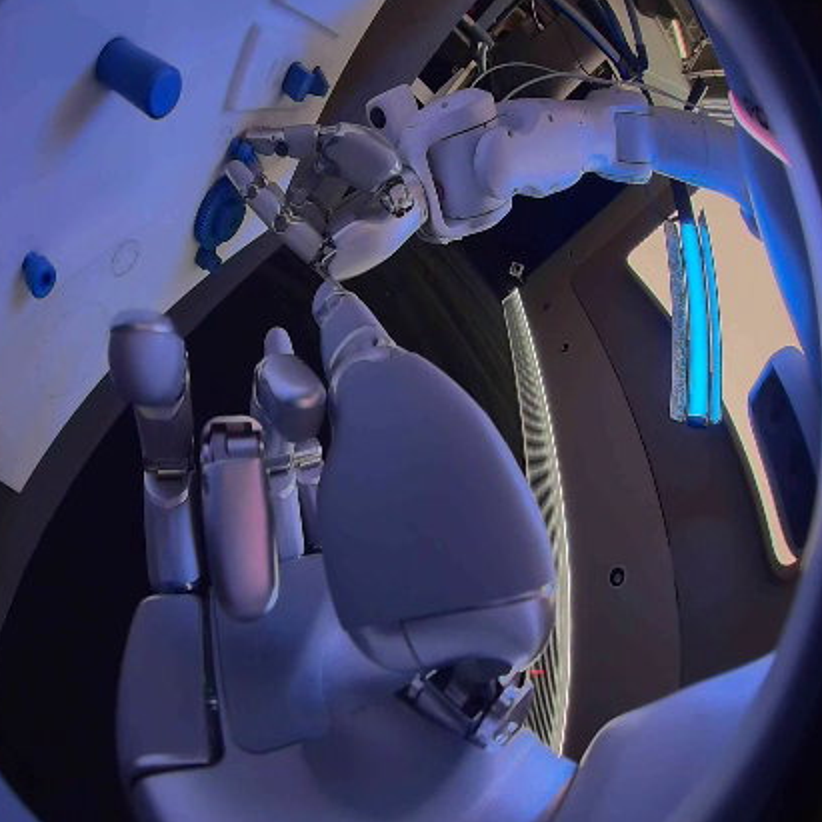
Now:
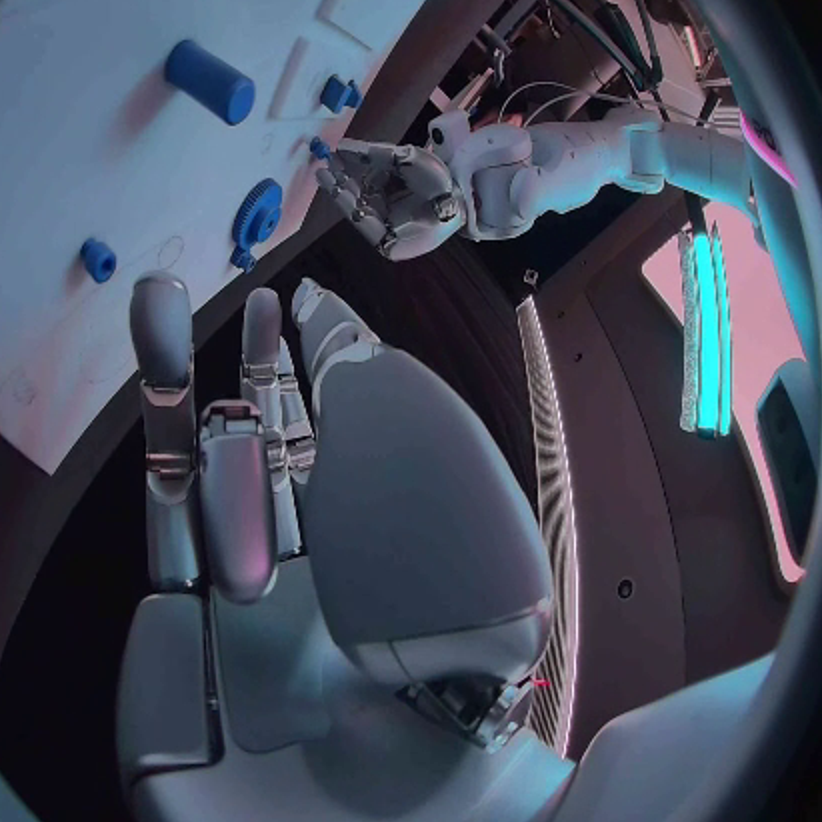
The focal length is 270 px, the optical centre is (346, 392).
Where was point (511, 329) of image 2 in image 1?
[496, 322]
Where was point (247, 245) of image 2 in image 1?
[210, 245]
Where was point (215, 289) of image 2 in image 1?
[181, 291]
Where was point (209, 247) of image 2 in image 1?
[169, 249]
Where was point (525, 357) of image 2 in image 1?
[511, 348]
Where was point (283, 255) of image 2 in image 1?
[255, 254]
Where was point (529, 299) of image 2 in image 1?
[514, 291]
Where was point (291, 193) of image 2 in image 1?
hidden
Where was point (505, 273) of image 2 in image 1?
[490, 266]
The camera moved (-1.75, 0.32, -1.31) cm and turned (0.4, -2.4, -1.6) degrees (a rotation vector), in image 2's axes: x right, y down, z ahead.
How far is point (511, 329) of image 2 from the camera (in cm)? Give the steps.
In image 1: (496, 322)
Lens distortion: too large to triangulate
Estimated depth ~ 230.0 cm
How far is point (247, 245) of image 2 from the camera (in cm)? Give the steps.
In image 1: (210, 245)
Lens distortion: too large to triangulate
Estimated depth ~ 23.6 cm
